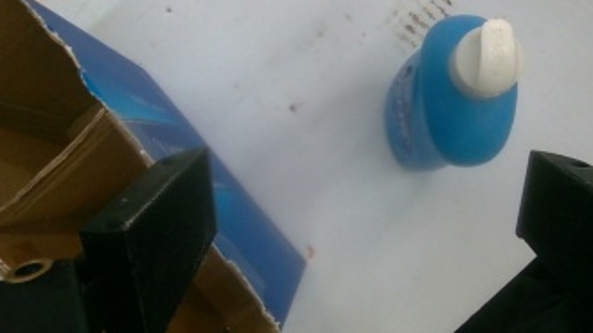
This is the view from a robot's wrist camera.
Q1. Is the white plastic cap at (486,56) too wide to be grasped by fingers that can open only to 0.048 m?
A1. No.

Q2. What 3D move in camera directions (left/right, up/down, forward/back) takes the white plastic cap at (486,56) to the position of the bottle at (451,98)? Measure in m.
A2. 0.008 left / 0.015 down / 0.024 forward

